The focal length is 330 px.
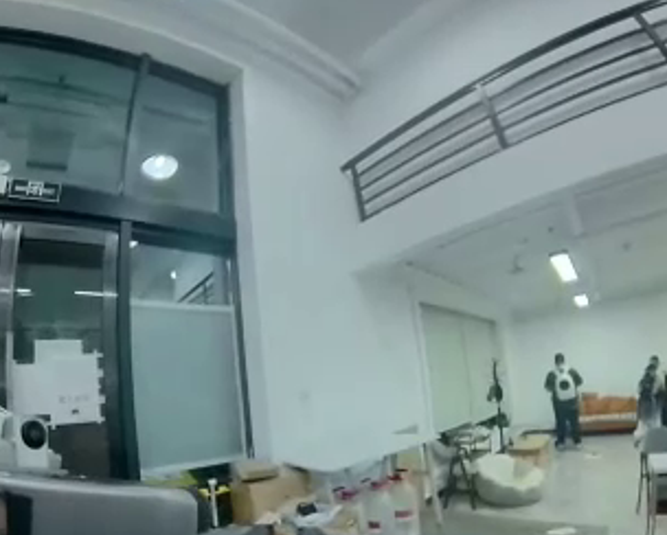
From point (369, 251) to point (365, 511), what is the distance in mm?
2362

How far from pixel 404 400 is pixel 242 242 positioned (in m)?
2.409

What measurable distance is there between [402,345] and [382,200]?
63.76 inches

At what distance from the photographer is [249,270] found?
263.2 centimetres

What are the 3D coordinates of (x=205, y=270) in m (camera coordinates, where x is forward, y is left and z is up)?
(2.695, 1.076, 0.004)

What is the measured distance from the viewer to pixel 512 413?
634.1 cm

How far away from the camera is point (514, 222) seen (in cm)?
328.2

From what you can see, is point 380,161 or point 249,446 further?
point 380,161

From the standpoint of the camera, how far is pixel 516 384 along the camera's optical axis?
6541mm

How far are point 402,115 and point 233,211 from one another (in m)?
2.124

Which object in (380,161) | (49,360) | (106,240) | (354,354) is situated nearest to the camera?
(49,360)

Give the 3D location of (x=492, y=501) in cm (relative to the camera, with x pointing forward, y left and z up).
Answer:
(295.2, -191.0, -249.2)

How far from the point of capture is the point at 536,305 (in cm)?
666.2

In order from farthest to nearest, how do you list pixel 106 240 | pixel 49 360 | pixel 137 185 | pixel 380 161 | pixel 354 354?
pixel 380 161 > pixel 354 354 > pixel 137 185 > pixel 106 240 > pixel 49 360

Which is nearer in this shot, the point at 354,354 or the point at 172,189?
the point at 172,189

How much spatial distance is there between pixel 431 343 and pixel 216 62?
14.114 ft

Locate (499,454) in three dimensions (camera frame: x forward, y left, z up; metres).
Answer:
(3.754, -2.325, -2.369)

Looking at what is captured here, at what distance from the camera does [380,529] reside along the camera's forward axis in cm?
185.7

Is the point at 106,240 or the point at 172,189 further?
the point at 172,189

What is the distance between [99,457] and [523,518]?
3.775 m

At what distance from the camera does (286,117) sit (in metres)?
3.639

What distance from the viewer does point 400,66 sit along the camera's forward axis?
3.852 metres

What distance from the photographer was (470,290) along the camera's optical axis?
5.606 meters
